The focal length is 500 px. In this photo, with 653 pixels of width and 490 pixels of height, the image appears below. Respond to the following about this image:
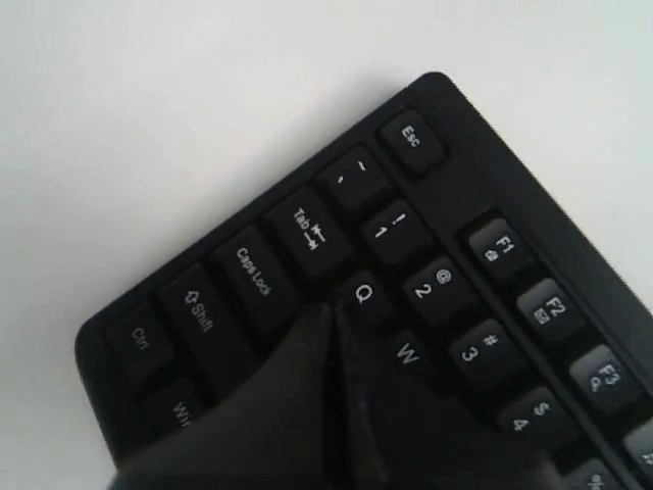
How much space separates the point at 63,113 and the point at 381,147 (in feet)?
0.403

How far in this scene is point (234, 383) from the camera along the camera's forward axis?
13.6 cm

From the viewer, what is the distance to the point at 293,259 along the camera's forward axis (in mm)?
139

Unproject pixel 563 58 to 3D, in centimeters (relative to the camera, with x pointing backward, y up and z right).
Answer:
(-15.8, 5.2, 7.4)

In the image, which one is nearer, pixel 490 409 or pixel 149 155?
pixel 490 409

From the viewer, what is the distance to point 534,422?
12.1cm

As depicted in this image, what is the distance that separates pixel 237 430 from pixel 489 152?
10.3 centimetres

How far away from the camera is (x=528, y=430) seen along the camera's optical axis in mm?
121

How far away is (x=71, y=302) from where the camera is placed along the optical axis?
17.1 centimetres

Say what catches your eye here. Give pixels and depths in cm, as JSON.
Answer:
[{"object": "keyboard", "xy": [480, 338], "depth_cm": 12.6}]

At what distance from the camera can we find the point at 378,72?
16.9 centimetres

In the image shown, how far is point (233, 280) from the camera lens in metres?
0.141

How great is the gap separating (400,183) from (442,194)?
0.038ft

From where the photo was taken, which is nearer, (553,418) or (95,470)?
(553,418)

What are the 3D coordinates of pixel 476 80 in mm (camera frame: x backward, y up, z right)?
(-162, 46, 48)

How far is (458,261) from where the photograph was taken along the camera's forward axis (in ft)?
0.433

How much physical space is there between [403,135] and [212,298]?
2.77 inches

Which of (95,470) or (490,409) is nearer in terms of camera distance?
(490,409)
